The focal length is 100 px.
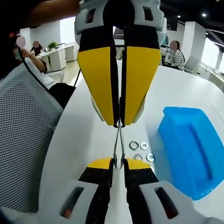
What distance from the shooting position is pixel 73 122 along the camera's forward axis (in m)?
0.20

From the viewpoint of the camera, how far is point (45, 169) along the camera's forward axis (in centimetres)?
12.1

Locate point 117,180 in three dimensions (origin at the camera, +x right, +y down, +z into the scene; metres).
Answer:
(0.007, 0.101, 0.121)

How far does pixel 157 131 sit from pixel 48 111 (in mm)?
248

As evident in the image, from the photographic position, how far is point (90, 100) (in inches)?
10.25

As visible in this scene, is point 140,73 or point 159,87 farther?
point 159,87

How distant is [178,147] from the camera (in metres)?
0.12

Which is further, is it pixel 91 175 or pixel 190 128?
pixel 190 128

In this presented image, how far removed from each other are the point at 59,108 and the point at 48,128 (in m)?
0.06

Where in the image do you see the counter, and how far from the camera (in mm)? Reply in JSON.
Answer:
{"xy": [87, 135], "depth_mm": 180}

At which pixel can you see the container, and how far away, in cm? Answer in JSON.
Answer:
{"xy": [175, 135], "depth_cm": 12.6}

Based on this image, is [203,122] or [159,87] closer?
[203,122]

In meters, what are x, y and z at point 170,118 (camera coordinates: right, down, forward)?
(0.095, 0.010, 0.143)

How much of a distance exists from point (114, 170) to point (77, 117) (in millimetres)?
137

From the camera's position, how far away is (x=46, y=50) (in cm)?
242.1

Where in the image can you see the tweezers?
[122, 143]

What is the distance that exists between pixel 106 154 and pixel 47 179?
11.6 cm

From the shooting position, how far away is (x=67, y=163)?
13.6 centimetres

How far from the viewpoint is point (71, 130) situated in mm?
187

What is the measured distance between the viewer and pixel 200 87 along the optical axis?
0.40 meters
